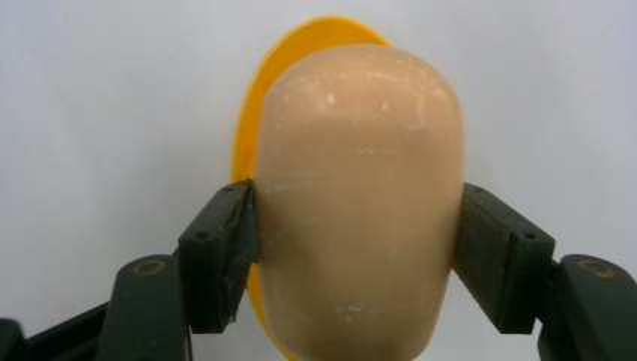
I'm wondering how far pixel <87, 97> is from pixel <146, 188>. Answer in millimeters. Close to 52 millimeters.
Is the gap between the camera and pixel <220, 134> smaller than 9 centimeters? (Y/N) N
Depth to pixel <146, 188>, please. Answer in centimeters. 16.0 centimeters, roughly.
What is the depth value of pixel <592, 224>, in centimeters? Approximately 17.8 centimeters.
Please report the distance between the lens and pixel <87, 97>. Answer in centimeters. Estimated at 15.7 centimeters.
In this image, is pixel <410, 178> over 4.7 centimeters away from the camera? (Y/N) Y
